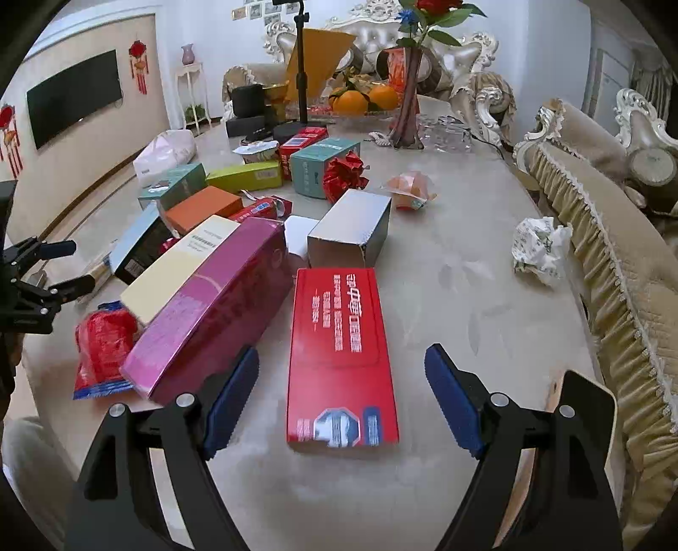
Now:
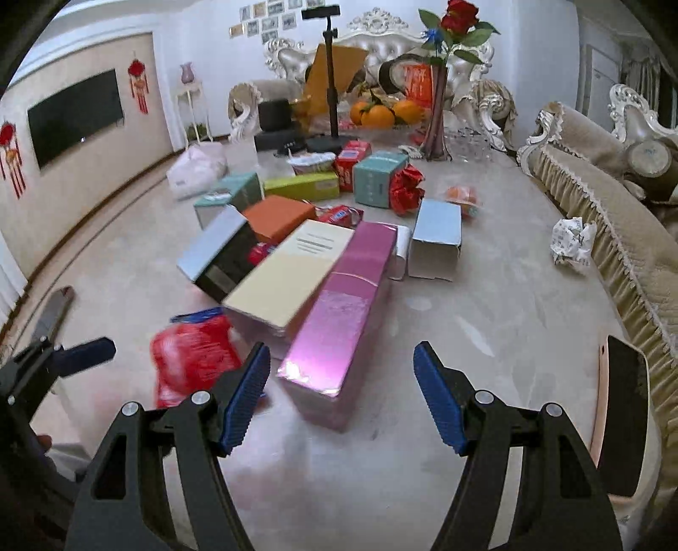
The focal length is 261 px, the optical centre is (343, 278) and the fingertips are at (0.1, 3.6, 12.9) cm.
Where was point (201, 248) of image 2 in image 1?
[125, 243]
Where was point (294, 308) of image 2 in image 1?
[159, 306]
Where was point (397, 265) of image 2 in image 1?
[294, 264]
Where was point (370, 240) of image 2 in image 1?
[243, 239]
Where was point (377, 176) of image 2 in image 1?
[311, 165]
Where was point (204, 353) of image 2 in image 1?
[104, 339]
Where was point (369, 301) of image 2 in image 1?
[206, 307]
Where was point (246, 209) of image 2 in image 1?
[184, 200]
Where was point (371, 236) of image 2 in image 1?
[247, 234]
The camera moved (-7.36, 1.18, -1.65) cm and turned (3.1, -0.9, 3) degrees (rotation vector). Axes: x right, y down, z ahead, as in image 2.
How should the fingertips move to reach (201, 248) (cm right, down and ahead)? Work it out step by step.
Match in image 1: (125, 243)
Lens distortion: too large to triangulate
Depth by eye ≈ 18.4 cm
Right of the camera ≈ -11.2 cm
Down from the camera ≈ -2.4 cm
From the fingertips = (right, down, depth) - fingertips = (-11.2, -2.4, 18.4) - (0.1, 3.6, 12.9) = (-11.3, -6.0, 5.5) cm
Between the fingers? no
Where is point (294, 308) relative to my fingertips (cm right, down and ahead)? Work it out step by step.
Match in image 1: (159, 306)
Lens distortion: too large to triangulate
Depth by eye ≈ 13.5 cm
Right of the camera = (x - centre x) · depth / focal length = (294 - 343) · 13.5 / 261 = -2.5 cm
Down from the camera = (y - centre y) · depth / focal length = (308 - 278) · 13.5 / 261 = 1.6 cm
From the fingertips = (right, down, depth) - fingertips = (-2.5, 1.6, 13.5) - (0.1, 3.6, 12.9) = (-2.6, -2.0, 0.6) cm
Between the fingers? no
